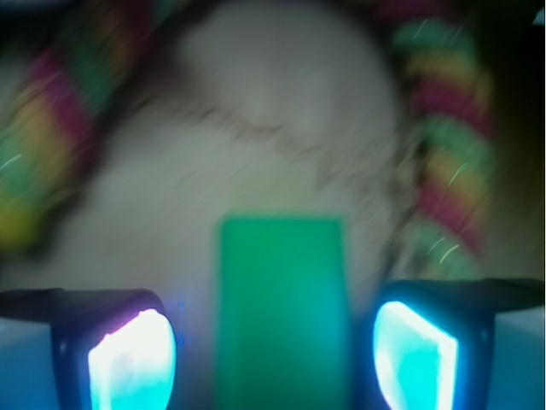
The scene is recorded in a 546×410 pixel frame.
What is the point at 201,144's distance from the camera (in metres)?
0.086

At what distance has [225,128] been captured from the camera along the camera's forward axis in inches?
3.45
